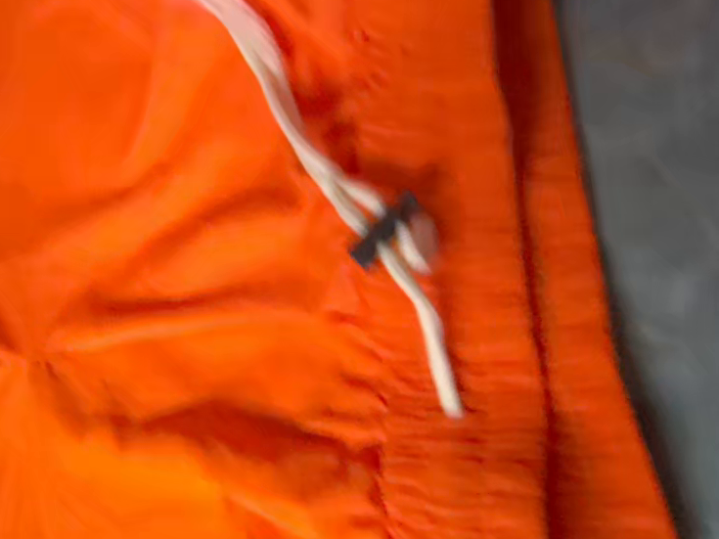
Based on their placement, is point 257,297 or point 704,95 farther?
point 257,297

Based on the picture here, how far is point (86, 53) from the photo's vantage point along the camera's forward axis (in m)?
0.334

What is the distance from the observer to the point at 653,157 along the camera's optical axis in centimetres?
20.3

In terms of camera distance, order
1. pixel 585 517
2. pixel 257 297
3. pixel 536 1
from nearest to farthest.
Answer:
pixel 585 517 → pixel 536 1 → pixel 257 297

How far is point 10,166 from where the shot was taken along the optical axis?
1.216 feet

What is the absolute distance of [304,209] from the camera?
24.2cm

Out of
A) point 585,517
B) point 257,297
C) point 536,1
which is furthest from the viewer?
point 257,297

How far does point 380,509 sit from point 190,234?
0.430 feet

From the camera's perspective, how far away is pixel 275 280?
25.1 cm

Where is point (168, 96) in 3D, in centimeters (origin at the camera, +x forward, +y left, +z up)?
(29.3, 8.9, 7.5)

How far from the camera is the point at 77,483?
30.6 cm

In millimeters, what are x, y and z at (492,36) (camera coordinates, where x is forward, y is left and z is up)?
(202, -34, 61)

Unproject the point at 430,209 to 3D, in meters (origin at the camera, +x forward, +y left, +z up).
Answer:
(0.212, -0.018, 0.017)

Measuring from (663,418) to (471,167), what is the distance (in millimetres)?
78

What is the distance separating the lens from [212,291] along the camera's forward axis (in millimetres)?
268

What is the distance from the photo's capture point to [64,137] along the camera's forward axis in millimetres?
341

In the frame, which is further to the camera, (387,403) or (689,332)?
(387,403)

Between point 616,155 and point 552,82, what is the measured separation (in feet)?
0.085

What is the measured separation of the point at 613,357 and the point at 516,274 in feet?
0.099

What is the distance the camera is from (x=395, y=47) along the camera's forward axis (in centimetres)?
21.6

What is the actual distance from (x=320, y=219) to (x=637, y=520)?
0.392ft

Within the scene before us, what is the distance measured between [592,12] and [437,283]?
0.084 m
